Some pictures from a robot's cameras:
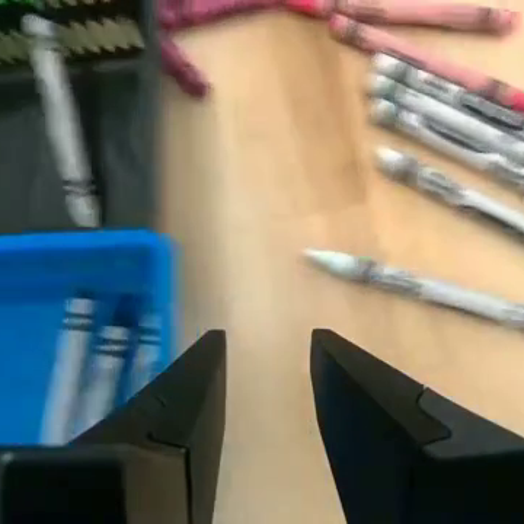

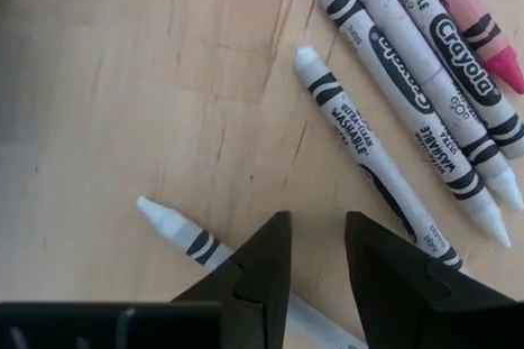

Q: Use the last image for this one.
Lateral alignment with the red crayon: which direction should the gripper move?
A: Right
